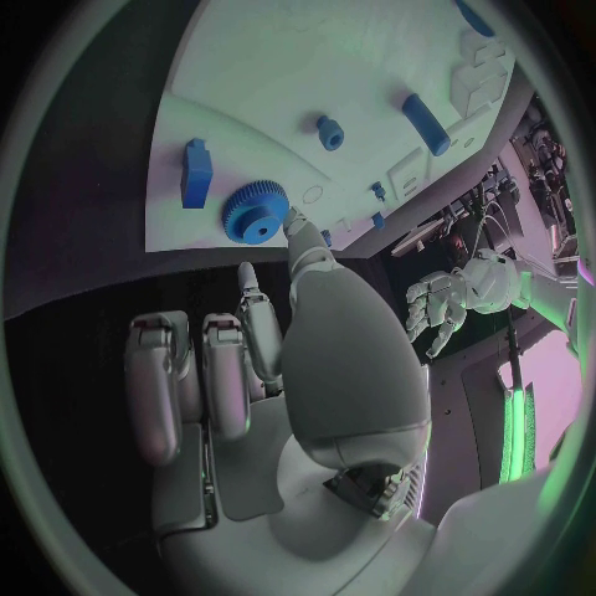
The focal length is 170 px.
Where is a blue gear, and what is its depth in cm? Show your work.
Position in the image: (255, 211)
Edge pixels: (229, 238), (281, 186)
Size in pixels = sqrt((281 - 229)**2 + (238 - 186)**2) = 74 px
True size ~ 5.6 cm
Depth = focal length * true size / size in pixels = 170 * 5.6 / 74 = 12.9 cm
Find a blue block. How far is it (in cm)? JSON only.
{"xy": [195, 171], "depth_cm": 6.0}
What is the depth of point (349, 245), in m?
0.403
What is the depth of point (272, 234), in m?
0.151
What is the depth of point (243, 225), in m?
0.126
